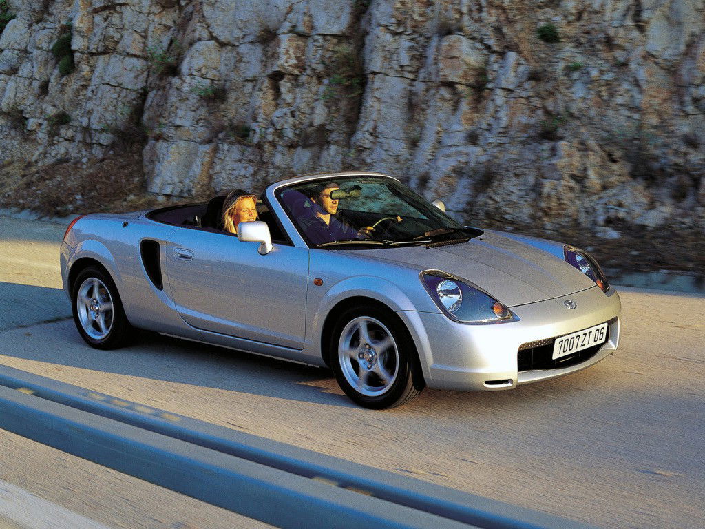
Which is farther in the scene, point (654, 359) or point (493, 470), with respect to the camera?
point (654, 359)

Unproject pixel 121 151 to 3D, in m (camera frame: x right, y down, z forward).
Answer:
(-4.45, -2.17, 16.72)

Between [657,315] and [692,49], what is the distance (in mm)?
5096

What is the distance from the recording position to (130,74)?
17.5 m

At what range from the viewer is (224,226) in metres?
5.76

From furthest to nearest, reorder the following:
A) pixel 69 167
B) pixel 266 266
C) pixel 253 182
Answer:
pixel 69 167, pixel 253 182, pixel 266 266

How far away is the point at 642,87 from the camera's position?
1085 centimetres

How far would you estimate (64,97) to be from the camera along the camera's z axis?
18547mm

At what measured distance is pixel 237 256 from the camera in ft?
17.5

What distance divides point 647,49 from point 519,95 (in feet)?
5.54

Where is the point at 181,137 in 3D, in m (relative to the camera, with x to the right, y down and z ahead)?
(-3.05, -2.27, 15.48)

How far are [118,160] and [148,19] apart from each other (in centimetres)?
330

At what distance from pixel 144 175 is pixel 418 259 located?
11723 millimetres

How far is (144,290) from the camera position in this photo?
19.5 feet

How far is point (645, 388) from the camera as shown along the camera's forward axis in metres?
4.95

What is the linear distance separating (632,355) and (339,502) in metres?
4.37

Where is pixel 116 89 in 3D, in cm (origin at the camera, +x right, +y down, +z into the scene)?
(-477, -353, 1753)

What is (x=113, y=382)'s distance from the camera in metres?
5.41

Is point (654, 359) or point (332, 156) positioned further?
point (332, 156)

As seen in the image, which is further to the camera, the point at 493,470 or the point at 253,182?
the point at 253,182

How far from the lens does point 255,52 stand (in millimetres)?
15453

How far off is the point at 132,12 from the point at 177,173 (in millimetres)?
4792

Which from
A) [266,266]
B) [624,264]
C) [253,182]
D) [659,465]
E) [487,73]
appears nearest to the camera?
[659,465]
